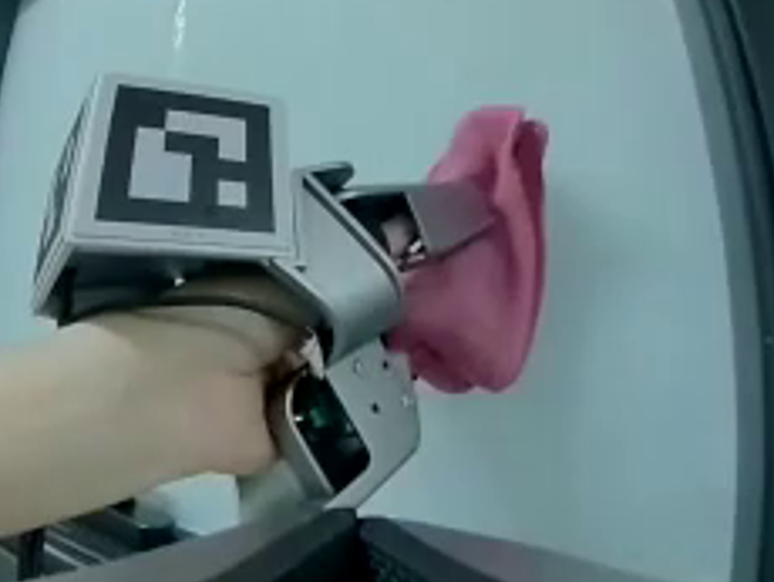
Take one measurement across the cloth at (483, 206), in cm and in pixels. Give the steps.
Actual span ≈ 14.6 cm
Opposite edges: (457, 390), (499, 104)
Span in the image = sqrt((499 - 457)^2 + (390 - 104)^2) = 289 px
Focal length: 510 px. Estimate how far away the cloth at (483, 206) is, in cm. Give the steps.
Distance = focal length * actual span / span in the image = 510 * 14.6 / 289 = 25.8 cm
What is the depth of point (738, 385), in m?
0.215
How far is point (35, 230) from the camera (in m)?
0.522
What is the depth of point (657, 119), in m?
0.251
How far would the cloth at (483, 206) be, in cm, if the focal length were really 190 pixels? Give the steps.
Distance = focal length * actual span / span in the image = 190 * 14.6 / 289 = 9.6 cm
